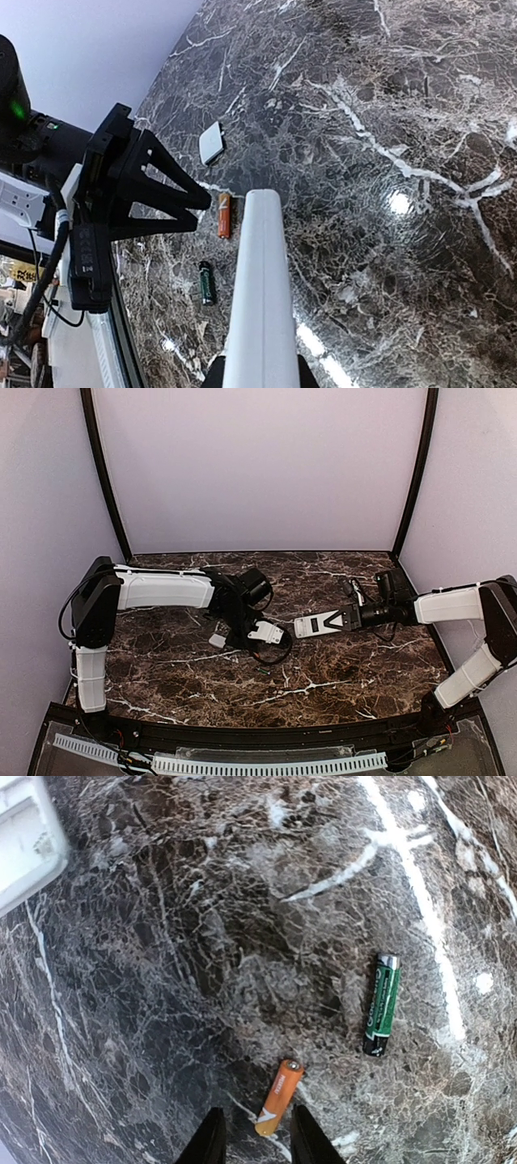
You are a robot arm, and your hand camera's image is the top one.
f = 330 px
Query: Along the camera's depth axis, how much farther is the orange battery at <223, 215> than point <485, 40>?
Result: 13.4 centimeters
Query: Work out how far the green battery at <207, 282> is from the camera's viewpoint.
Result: 28.4 centimeters
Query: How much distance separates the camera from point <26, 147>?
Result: 19.0 centimeters
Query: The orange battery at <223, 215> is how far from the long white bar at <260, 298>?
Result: 21.7 centimeters
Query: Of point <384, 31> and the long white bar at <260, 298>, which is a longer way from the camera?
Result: point <384, 31>
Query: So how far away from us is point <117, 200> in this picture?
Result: 23.9 centimeters
